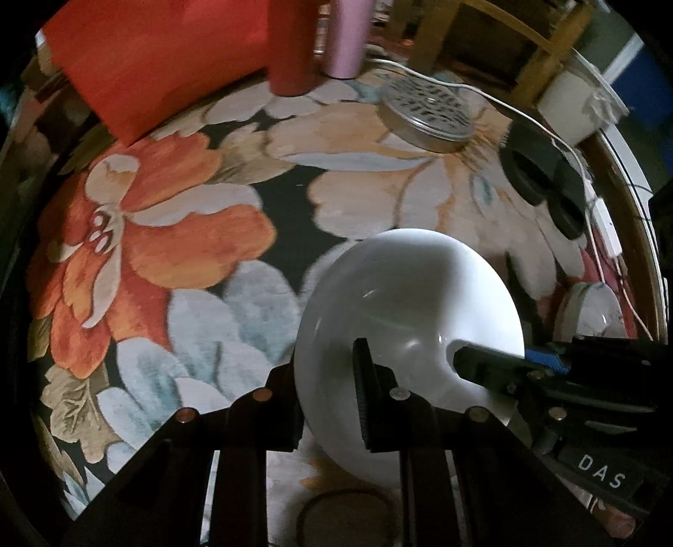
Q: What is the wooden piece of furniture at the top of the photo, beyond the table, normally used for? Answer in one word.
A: Sitting
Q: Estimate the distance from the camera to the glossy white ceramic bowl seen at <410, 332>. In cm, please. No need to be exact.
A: 14
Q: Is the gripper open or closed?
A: The gripper is open.
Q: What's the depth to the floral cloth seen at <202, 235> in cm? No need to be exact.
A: 22
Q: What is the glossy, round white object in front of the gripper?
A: It is a white bowl.
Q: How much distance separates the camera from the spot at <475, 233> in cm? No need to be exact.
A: 26
